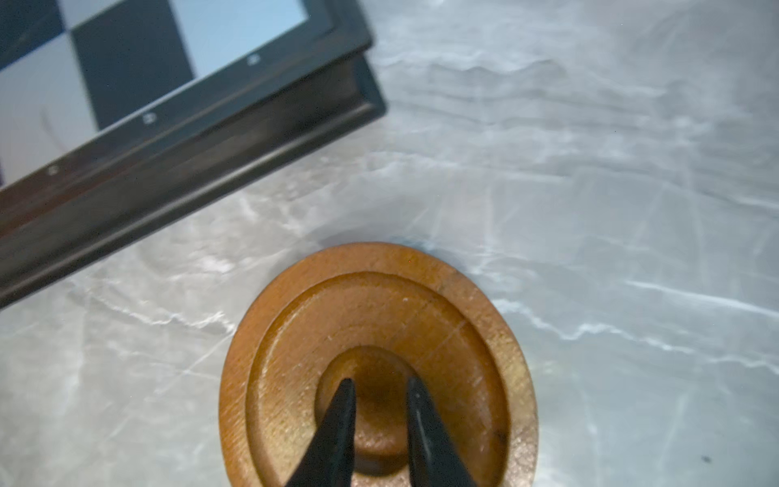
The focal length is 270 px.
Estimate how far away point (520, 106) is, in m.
0.10
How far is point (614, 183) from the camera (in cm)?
9.9
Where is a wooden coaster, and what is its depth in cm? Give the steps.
Location: (371, 313)
Edge pixels: (224, 364), (526, 364)
Size in the image = 526 - 224 = 302 px
Actual size ≈ 10.4 cm
Depth = focal length * actual size / size in the image = 270 * 10.4 / 302 = 9.3 cm
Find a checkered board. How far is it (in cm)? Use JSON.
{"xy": [95, 59], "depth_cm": 8.5}
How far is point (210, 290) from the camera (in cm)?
11.5
